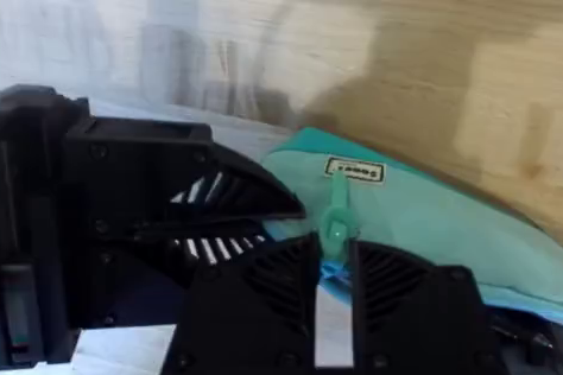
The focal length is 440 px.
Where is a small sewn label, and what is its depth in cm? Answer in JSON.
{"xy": [365, 171], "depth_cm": 22.6}
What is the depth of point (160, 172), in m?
0.162
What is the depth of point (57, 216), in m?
0.151
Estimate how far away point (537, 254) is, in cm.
21.8
